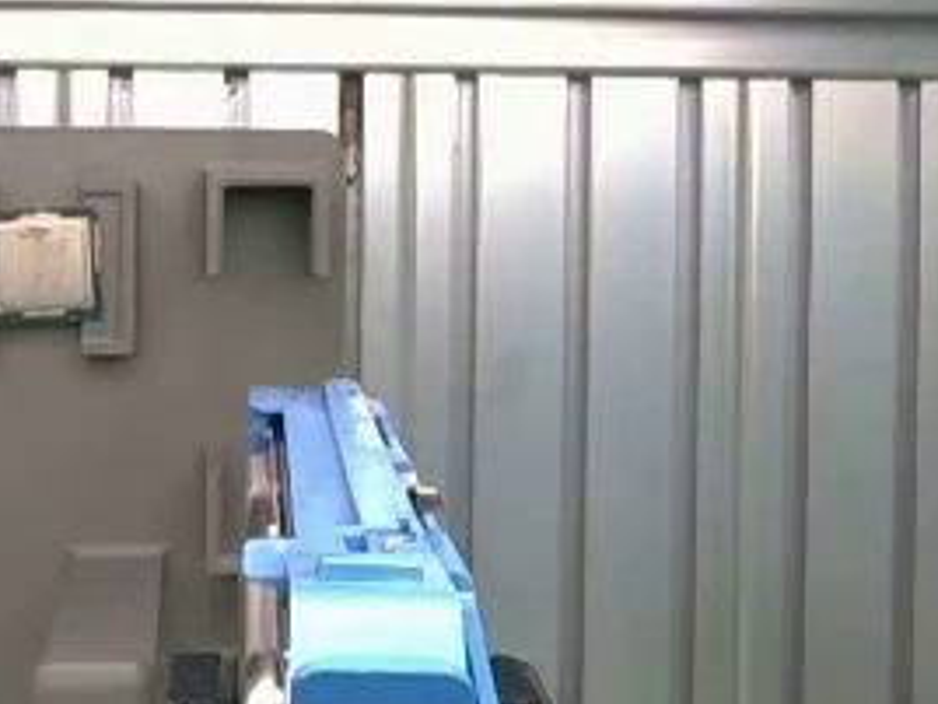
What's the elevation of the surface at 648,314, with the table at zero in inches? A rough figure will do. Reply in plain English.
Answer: Its height is 0 inches.
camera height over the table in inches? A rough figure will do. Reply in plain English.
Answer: It's 19 inches up.
